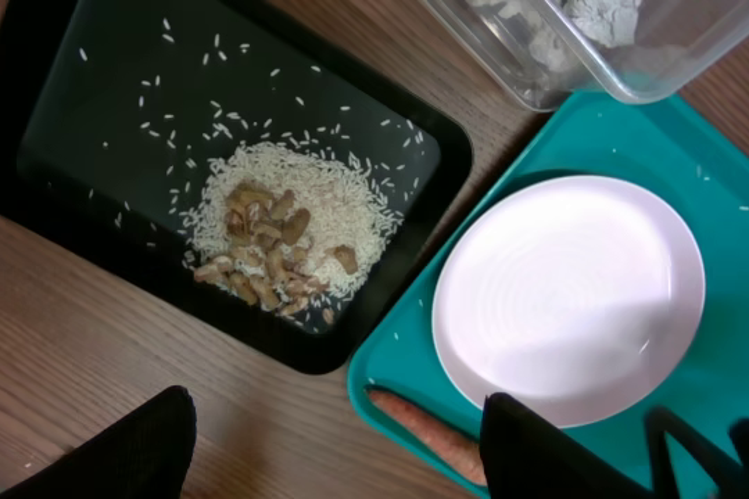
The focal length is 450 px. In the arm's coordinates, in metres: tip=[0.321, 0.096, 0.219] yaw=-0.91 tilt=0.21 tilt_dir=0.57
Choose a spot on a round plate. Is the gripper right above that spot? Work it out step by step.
Round plate: pixel (570, 295)
Spot straight below the gripper: (332, 222)
Offset right in the picture ≈ 0.171 m
Offset up in the picture ≈ -0.052 m
Picture right, in the arm's axes = (cos(yaw), sin(yaw)) = (cos(-0.91), sin(-0.91)) = (0.614, -0.790)
Picture up, in the arm's axes = (-sin(yaw), cos(yaw)) = (0.790, 0.614)
Move = offset right × picture right + offset up × picture up = 0.171 × (0.614, -0.790) + (-0.052) × (0.790, 0.614) = (0.064, -0.167) m
Goal = tip + move = (0.321, 0.096) + (0.064, -0.167) = (0.385, -0.071) m
Distance to move = √(0.064² + (-0.167)²) = 0.179 m
Lined up (within 0.02 m)? 0.179 ≥ 0.02, so no
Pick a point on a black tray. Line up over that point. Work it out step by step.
Black tray: pixel (53, 106)
Spot straight below the gripper: (332, 222)
Offset right in the picture ≈ -0.184 m
Offset up in the picture ≈ 0.075 m
Picture right, in the arm's axes = (cos(yaw), sin(yaw)) = (cos(-0.91), sin(-0.91)) = (0.614, -0.790)
Picture up, in the arm's axes = (-sin(yaw), cos(yaw)) = (0.790, 0.614)
Move = offset right × picture right + offset up × picture up = -0.184 × (0.614, -0.790) + 0.075 × (0.790, 0.614) = (-0.054, 0.191) m
Goal = tip + move = (0.321, 0.096) + (-0.054, 0.191) = (0.267, 0.287) m
Distance to move = √((-0.054)² + 0.191²) = 0.198 m
Lined up before the move (within 0.02 m)? 0.198 ≥ 0.02, so no
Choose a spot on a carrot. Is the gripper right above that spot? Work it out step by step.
Carrot: pixel (454, 448)
Spot straight below the gripper: (332, 222)
Offset right in the picture ≈ 0.092 m
Offset up in the picture ≈ -0.169 m
Picture right, in the arm's axes = (cos(yaw), sin(yaw)) = (cos(-0.91), sin(-0.91)) = (0.614, -0.790)
Picture up, in the arm's axes = (-sin(yaw), cos(yaw)) = (0.790, 0.614)
Move = offset right × picture right + offset up × picture up = 0.092 × (0.614, -0.790) + (-0.169) × (0.790, 0.614) = (-0.077, -0.176) m
Goal = tip + move = (0.321, 0.096) + (-0.077, -0.176) = (0.244, -0.080) m
Distance to move = √((-0.077)² + (-0.176)²) = 0.192 m
Lined up (within 0.02 m)? 0.192 ≥ 0.02, so no
